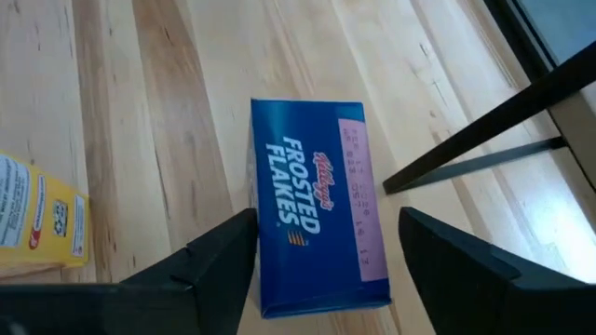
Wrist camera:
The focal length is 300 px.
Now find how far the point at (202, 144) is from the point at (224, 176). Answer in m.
roughly 0.030m
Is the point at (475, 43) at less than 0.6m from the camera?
Yep.
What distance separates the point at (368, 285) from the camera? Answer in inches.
Close to 3.5in.
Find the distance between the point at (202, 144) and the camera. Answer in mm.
224mm.
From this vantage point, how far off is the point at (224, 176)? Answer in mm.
220mm, roughly.
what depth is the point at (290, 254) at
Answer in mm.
Its depth is about 87mm.
